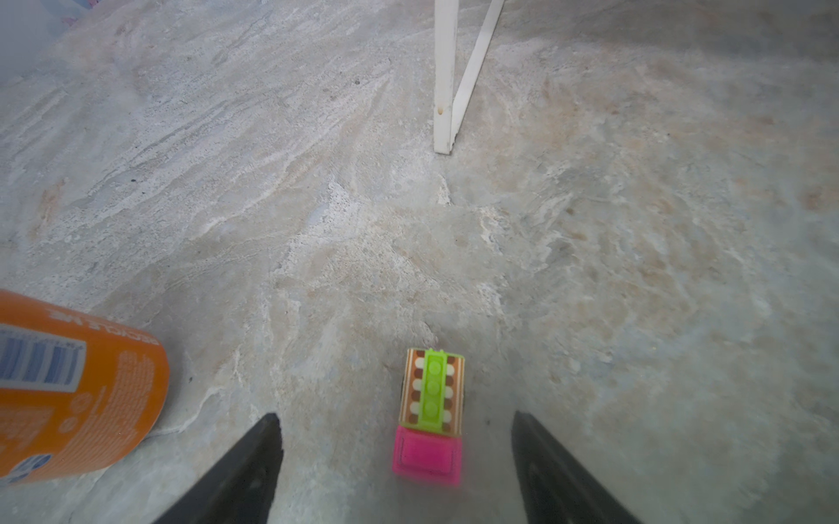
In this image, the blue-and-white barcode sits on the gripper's left.
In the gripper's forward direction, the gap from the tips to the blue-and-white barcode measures 2.2 centimeters.
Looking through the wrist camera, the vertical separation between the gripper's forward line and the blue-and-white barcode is 0.6 centimeters up.
